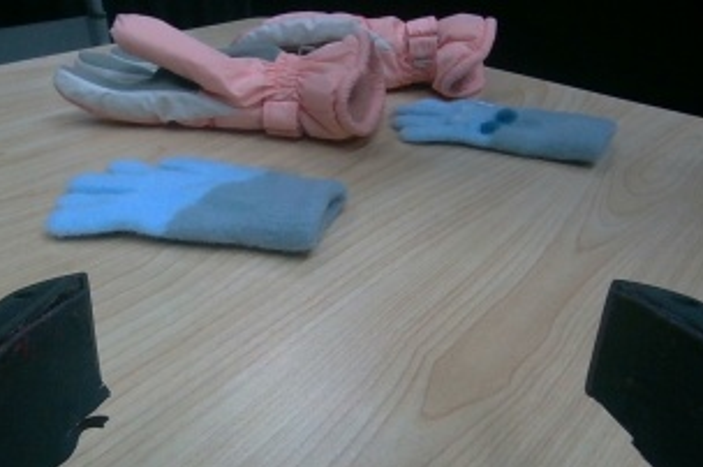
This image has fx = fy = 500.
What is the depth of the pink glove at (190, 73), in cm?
32.5
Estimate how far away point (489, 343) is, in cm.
17.9
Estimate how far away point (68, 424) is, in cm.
7.8
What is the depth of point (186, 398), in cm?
15.8
